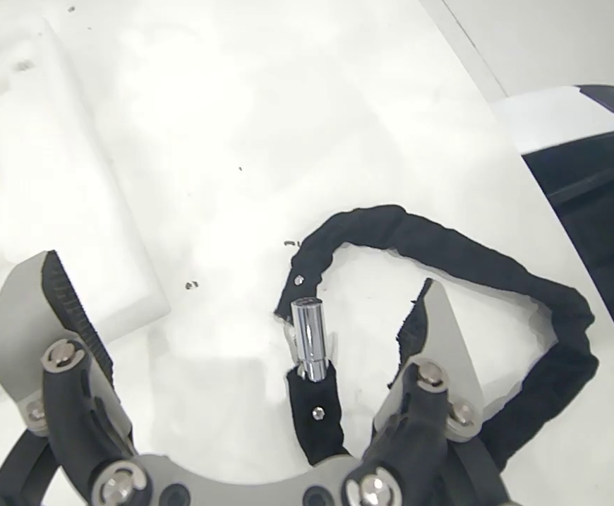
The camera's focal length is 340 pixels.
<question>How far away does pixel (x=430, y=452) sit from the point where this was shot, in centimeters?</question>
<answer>7.3</answer>
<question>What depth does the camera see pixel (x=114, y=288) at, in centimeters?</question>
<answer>18.9</answer>
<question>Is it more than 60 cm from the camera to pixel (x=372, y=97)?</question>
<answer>no</answer>
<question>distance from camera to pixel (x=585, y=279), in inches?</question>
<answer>10.7</answer>
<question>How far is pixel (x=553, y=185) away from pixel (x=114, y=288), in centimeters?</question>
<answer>76.0</answer>
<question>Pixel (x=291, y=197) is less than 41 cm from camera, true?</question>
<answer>yes</answer>
